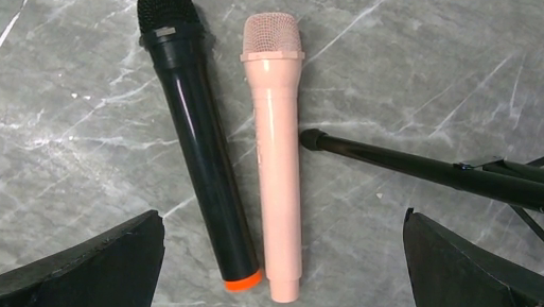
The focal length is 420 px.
### Turn this picture through a full turn: is the black microphone @ column 173, row 30 then on the left or right of it?
Left.

### Name the side of the peach-coloured microphone @ column 272, row 56 where the black microphone @ column 173, row 30 isn't, right or left.
Right.

